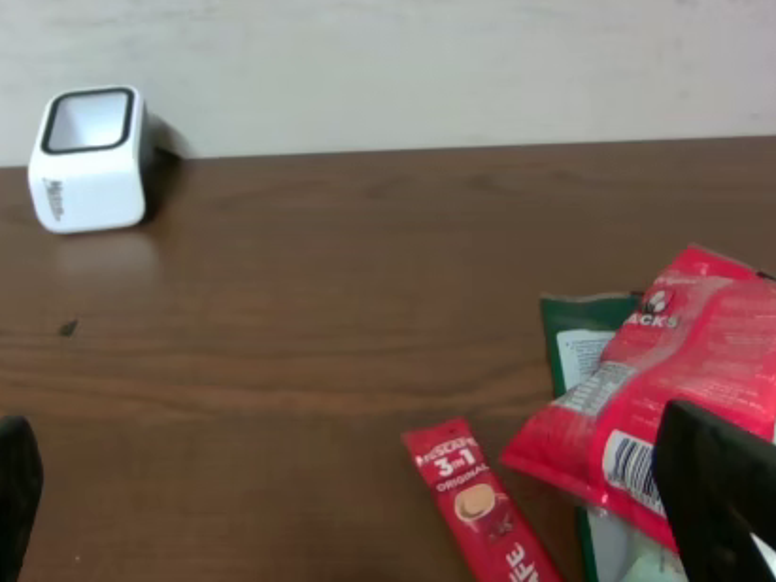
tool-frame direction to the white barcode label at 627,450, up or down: down
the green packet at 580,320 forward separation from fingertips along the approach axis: 24.5 cm
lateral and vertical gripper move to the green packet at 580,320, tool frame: 14.7 cm right / 12.7 cm down
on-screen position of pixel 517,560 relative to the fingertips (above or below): below
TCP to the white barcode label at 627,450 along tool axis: 10.6 cm
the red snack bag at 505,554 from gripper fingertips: 18.2 cm
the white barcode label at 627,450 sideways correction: 11.1 cm right
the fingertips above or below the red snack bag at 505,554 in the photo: above
